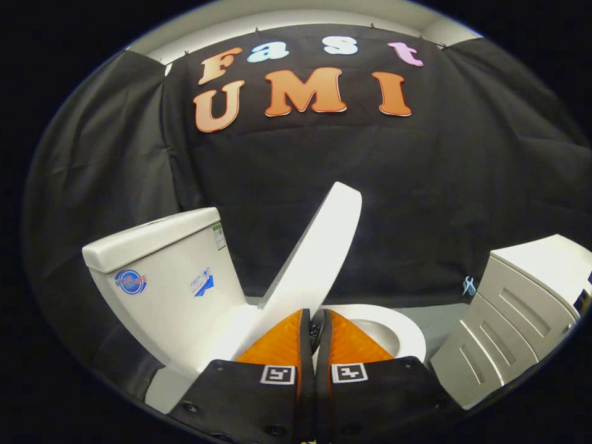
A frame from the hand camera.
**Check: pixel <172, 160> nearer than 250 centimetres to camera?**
yes

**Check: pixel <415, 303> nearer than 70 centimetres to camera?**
no

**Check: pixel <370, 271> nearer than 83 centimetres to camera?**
no

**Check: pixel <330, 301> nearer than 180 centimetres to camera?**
yes

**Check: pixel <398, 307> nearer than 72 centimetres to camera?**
no

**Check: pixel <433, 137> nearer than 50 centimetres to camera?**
no

